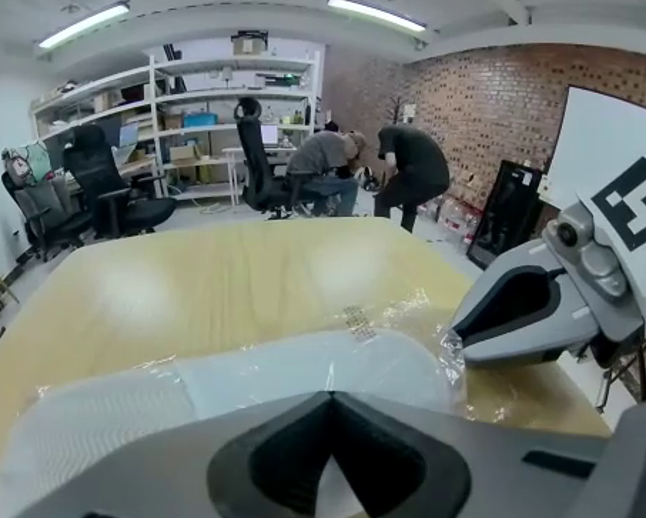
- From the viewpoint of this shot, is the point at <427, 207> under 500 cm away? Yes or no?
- yes
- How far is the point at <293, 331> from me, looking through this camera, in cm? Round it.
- Roughly 17 cm.
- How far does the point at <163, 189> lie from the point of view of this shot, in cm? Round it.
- Roughly 247 cm from the viewpoint.
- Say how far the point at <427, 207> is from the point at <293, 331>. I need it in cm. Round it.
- It's about 336 cm.
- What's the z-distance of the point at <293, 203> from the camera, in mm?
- Depth: 1734 mm.
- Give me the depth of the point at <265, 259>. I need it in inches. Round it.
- 10 in or so.
